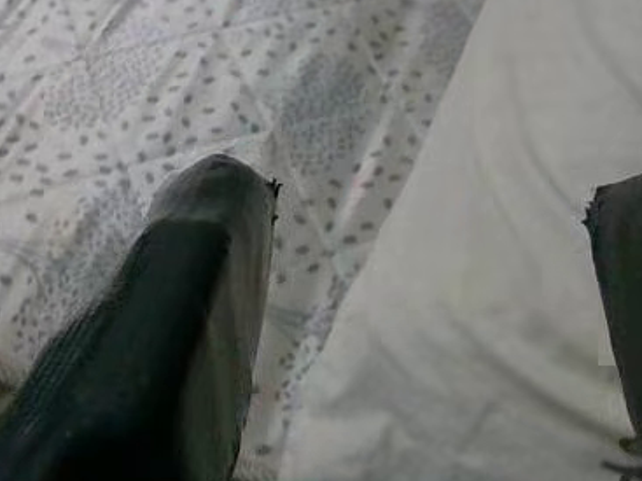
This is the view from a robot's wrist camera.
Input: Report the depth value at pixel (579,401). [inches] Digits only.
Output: 11.6
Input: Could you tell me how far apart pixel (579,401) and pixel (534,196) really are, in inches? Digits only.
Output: 3.7
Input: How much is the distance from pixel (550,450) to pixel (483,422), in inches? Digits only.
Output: 1.2
